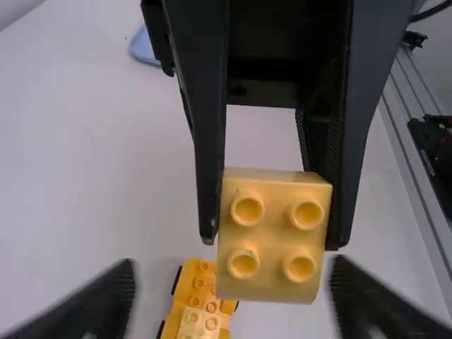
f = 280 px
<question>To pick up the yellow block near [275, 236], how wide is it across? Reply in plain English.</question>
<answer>In reality, the yellow block near [275, 236] is 32 millimeters wide.</answer>
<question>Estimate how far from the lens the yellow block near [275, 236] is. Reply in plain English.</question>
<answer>The yellow block near [275, 236] is at a depth of 80 millimeters.</answer>
